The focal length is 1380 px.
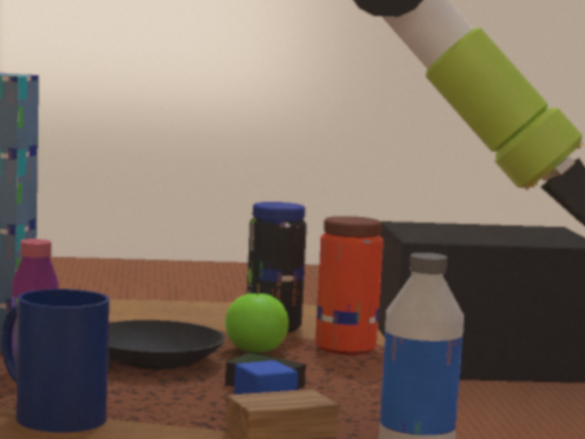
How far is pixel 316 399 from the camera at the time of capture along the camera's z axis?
3.929 ft

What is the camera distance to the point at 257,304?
4.788 feet

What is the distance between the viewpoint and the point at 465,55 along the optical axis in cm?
99.5

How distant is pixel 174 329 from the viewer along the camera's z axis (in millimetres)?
1482

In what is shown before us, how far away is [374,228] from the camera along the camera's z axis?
1480 mm

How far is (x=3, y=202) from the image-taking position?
4.604 ft

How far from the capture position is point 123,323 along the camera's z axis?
1.474 m

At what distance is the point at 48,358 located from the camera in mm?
1157
